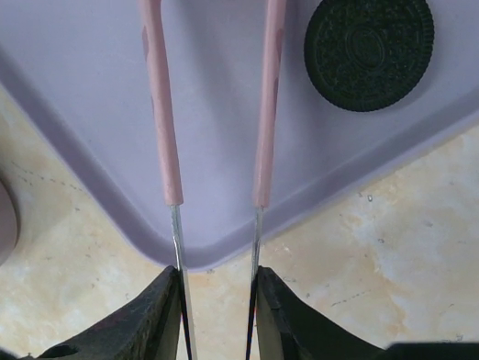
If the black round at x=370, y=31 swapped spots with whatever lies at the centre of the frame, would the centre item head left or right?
right
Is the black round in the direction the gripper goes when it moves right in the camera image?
yes
